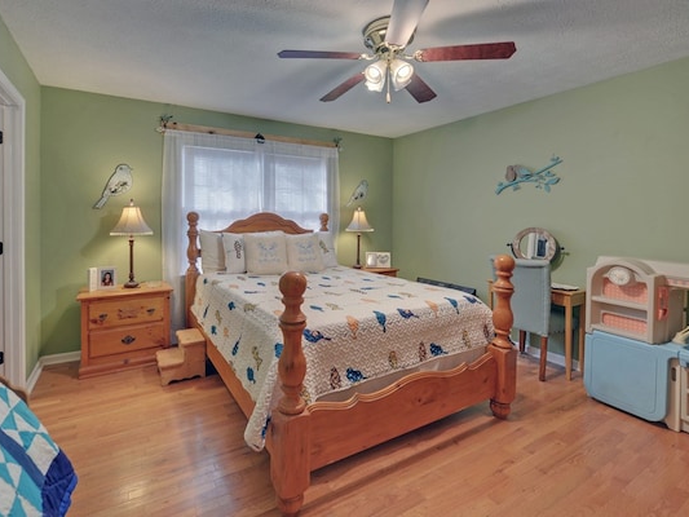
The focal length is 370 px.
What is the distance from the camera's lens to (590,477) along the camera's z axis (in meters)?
1.90

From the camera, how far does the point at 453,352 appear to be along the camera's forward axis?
2.24 metres

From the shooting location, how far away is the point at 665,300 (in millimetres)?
2452

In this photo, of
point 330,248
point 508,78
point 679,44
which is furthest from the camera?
point 330,248

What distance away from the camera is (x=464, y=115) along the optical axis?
13.0 feet

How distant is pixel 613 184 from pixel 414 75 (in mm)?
1951

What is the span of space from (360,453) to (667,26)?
9.74 ft

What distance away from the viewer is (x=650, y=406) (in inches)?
95.5

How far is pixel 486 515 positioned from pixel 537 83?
3.04 metres

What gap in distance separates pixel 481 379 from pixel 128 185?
131 inches

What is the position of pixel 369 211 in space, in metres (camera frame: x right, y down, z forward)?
(0.31, -0.62, 4.91)

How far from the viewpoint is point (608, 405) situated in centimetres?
266

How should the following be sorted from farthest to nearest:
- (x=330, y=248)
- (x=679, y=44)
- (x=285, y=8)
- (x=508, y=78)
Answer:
(x=330, y=248), (x=508, y=78), (x=679, y=44), (x=285, y=8)

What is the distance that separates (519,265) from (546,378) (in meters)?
0.94

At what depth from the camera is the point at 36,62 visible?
8.46 feet

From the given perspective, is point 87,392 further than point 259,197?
No

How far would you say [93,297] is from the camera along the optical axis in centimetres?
283

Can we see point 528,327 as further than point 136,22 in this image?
Yes

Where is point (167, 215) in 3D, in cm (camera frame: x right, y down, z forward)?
(-171, -42, 352)

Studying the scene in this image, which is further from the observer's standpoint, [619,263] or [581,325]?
[581,325]

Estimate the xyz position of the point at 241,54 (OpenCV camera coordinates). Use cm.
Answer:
(-71, -138, 251)

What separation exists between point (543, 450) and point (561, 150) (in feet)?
8.02

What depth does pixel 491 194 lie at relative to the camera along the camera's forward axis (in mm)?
3874
